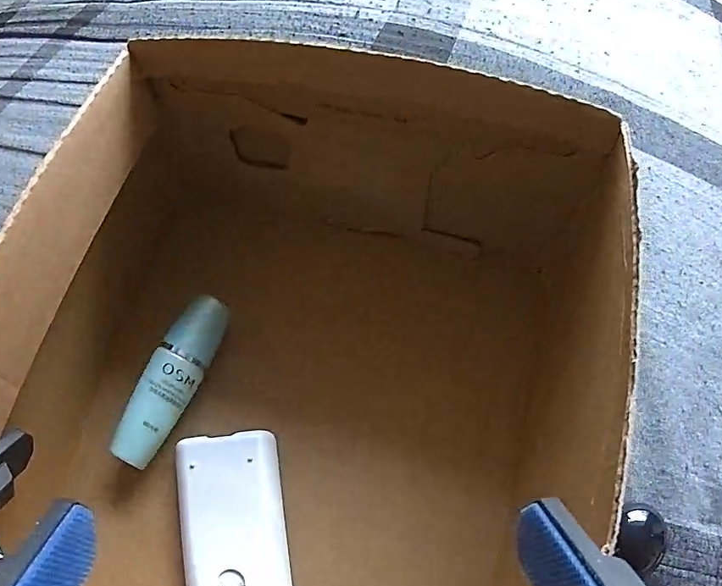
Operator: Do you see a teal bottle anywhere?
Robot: yes
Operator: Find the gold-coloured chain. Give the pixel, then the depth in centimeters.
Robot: not found
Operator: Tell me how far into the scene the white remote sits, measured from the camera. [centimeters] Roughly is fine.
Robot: 19 cm
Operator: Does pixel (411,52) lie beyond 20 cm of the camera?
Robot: yes
